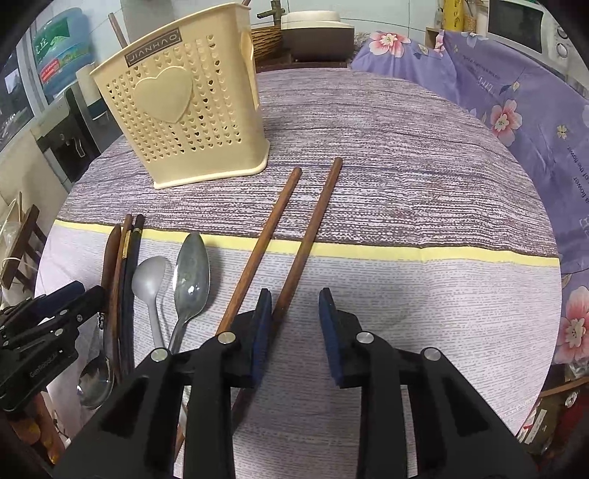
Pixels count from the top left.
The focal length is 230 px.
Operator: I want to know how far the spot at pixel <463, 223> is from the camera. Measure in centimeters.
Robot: 14.5 cm
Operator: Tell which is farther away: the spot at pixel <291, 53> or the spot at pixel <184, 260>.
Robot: the spot at pixel <291, 53>
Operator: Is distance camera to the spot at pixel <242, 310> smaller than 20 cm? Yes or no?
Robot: yes
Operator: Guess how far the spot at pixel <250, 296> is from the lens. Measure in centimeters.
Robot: 13.5 cm
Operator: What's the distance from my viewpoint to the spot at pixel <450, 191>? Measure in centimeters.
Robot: 16.8 cm
